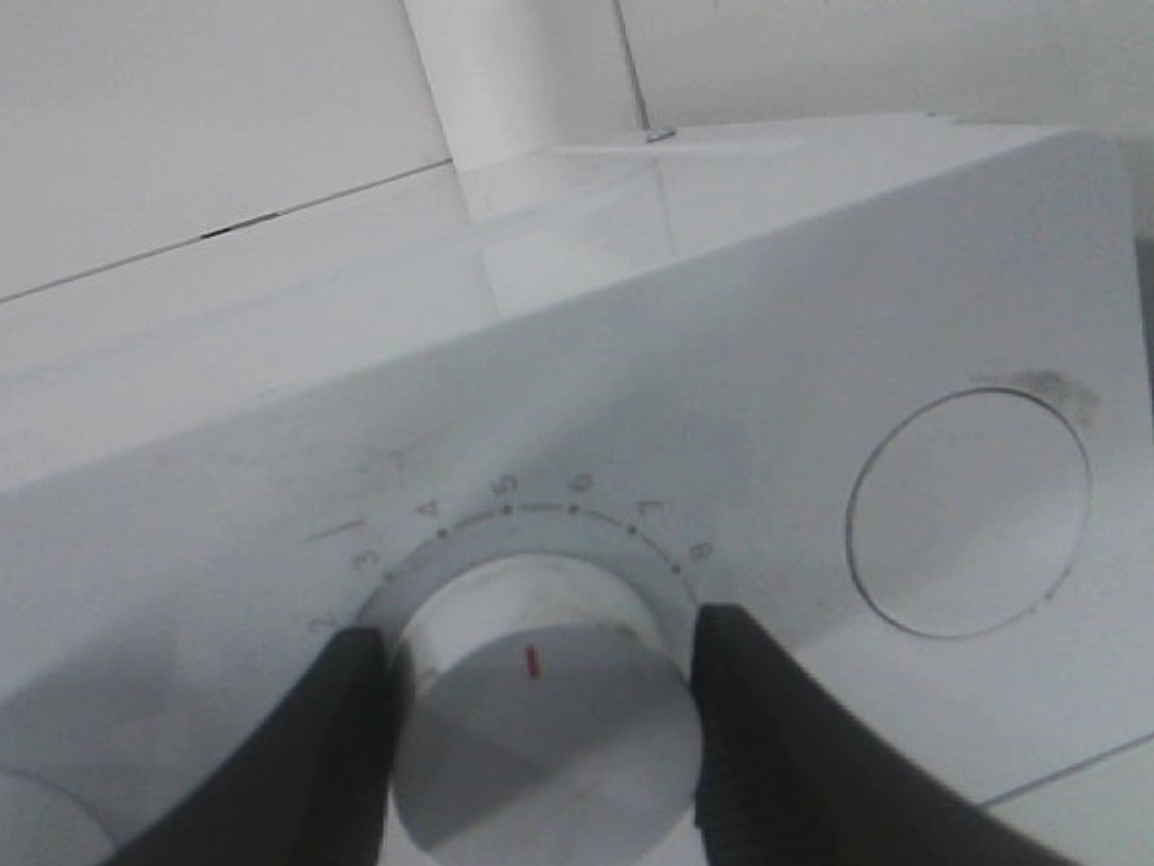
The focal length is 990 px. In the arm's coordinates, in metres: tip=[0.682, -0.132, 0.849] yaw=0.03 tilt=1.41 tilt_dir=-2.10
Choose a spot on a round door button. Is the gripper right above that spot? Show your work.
Round door button: pixel (972, 513)
Where the gripper would land: (520, 696)
Offset right in the image ≈ -0.005 m (measured in the arm's xy plane; from this camera angle, the point appears right of the landing spot)
Offset up in the image ≈ -0.008 m (measured in the arm's xy plane; from this camera angle, the point appears above the landing spot)
Image right, in the arm's axes = (cos(yaw), sin(yaw)) = (cos(0.03), sin(0.03)) = (1.000, 0.030)
Image up, in the arm's axes = (-sin(yaw), cos(yaw)) = (-0.030, 1.000)
Move = offset right × image right + offset up × image up = -0.005 × (1.000, 0.030) + (-0.008) × (-0.030, 1.000) = (-0.005, -0.008) m
Target = tip + move = (0.682, -0.132) + (-0.005, -0.008) = (0.677, -0.140) m
Distance to move = √((-0.005)² + (-0.008)²) = 0.009 m
Lined up (within 0.02 m)? 0.009 < 0.02, so yes
